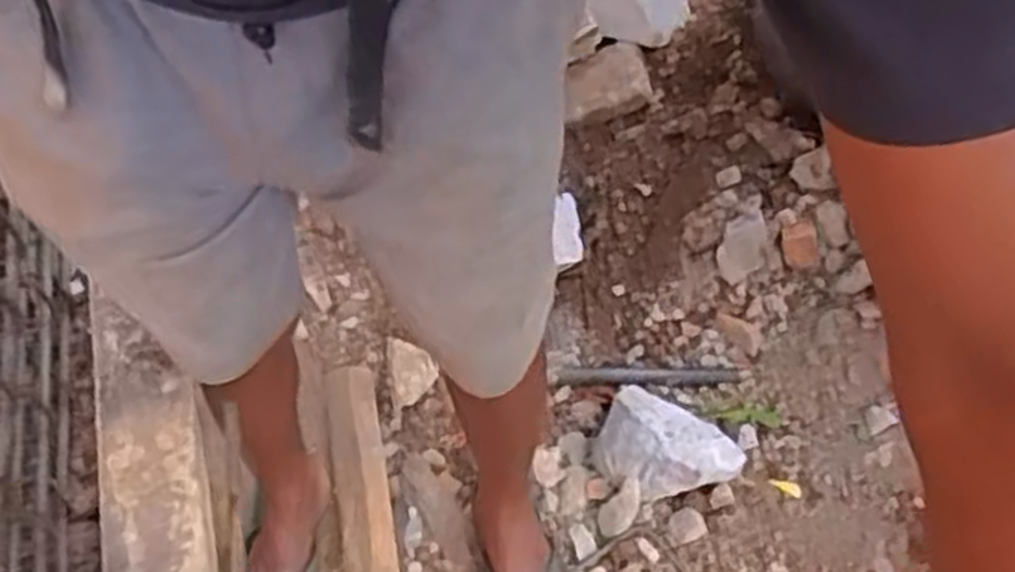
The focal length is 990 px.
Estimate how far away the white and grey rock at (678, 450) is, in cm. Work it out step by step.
Opposite edges: (610, 407), (738, 474)
True size ≈ 19.2 cm
Size in pixels = √((738 − 610)² + (474 − 407)²) = 144 px
Depth = focal length × true size / size in pixels = 990 × 19.2 / 144 = 132.0 cm
